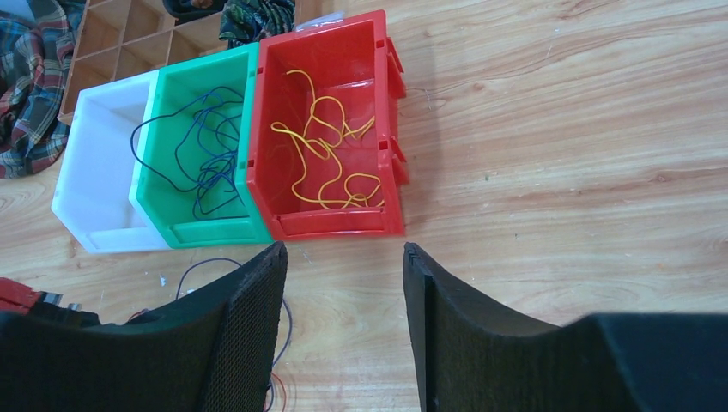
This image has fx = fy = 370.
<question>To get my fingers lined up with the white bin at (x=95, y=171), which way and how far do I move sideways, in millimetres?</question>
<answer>left 297 millimetres</answer>
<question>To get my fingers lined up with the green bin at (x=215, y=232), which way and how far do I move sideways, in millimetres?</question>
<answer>left 132 millimetres</answer>
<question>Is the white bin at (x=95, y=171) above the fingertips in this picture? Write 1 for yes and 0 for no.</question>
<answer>1</answer>
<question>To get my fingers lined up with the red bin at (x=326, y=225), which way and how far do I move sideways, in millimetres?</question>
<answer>left 23 millimetres</answer>
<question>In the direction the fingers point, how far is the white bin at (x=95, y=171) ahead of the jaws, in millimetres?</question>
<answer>216 millimetres</answer>
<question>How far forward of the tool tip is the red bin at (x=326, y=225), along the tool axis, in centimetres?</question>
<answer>10.6 centimetres</answer>
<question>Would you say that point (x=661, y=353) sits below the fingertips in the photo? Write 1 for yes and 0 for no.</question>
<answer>1</answer>
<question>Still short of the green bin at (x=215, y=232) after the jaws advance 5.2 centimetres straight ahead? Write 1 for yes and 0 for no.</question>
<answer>1</answer>
